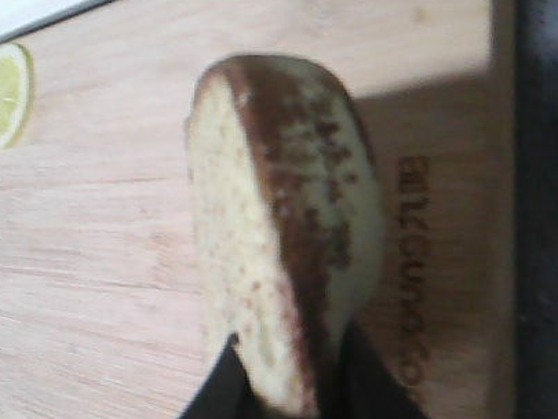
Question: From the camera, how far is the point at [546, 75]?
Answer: 7.7 inches

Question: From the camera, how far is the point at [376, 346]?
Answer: 8.0 inches

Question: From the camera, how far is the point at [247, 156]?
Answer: 3.5 inches

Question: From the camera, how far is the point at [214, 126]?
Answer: 4.1 inches

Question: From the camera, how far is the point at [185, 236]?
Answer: 10.7 inches

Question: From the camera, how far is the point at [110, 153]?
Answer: 12.3 inches

